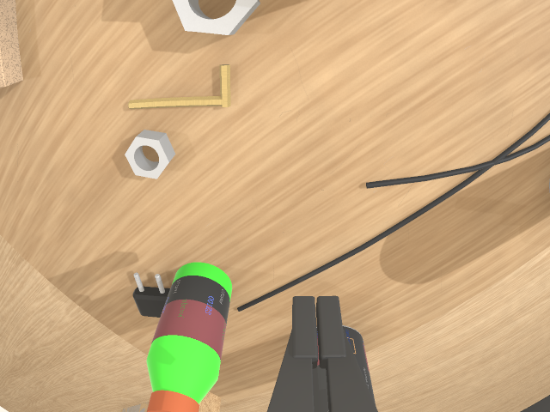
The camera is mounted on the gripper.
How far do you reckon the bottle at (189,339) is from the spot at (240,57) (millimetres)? 167 millimetres.
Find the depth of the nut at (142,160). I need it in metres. 0.197 metres.
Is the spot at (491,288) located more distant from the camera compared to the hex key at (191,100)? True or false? True.
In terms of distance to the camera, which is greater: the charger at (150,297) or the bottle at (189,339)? The charger.
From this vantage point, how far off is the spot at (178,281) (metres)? 0.232 metres.
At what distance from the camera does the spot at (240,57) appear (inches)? 6.7 inches.
